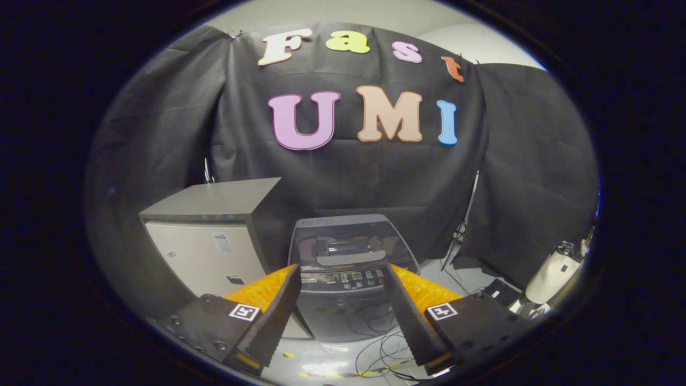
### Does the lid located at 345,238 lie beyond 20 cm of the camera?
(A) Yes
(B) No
A

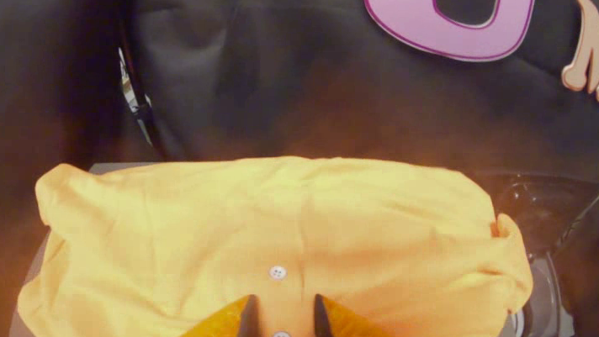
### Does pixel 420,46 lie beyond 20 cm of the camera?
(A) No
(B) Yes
B

